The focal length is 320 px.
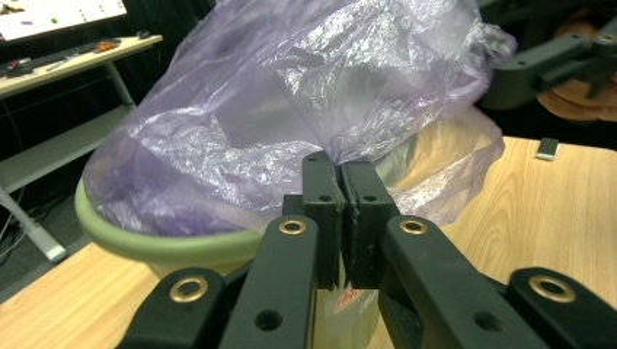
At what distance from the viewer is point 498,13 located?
0.18m

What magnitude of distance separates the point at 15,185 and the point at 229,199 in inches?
75.61

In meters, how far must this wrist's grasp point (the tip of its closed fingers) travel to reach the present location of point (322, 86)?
0.04

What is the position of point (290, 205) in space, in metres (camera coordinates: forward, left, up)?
(0.094, 0.005, -0.009)

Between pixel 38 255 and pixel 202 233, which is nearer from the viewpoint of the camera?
pixel 202 233

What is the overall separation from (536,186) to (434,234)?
41.7cm

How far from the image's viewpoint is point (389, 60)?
0.13 metres

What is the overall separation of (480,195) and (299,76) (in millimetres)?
359

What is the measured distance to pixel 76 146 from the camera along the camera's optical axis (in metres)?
1.70

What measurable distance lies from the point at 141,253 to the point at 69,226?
1.87m

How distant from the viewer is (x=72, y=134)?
1705 millimetres

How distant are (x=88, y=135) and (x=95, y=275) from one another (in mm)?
1695

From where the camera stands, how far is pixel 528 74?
0.421 ft

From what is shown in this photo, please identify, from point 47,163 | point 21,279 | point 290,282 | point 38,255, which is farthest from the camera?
point 47,163

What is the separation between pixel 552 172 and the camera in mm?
415

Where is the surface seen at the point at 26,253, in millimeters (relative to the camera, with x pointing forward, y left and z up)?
(1469, 1319, -371)

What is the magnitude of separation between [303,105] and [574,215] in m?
0.38

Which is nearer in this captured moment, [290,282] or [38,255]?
[290,282]

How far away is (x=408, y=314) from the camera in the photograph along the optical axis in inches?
2.80

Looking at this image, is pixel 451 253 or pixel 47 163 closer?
pixel 451 253

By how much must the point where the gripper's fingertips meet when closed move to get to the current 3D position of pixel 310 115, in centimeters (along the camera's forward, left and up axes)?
(1.1, 0.9, 3.1)

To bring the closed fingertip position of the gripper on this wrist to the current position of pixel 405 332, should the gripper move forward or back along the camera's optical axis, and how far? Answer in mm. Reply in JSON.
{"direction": "back", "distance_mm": 46}

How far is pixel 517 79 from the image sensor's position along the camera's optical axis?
0.422 feet

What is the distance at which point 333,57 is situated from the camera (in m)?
0.13

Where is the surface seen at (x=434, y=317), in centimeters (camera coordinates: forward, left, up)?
(5.2, -2.1, -2.4)

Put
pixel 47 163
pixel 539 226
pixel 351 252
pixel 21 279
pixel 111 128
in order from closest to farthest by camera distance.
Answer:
pixel 351 252
pixel 539 226
pixel 21 279
pixel 47 163
pixel 111 128

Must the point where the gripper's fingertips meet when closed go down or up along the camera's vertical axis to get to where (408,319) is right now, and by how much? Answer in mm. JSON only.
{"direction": "down", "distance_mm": 25}
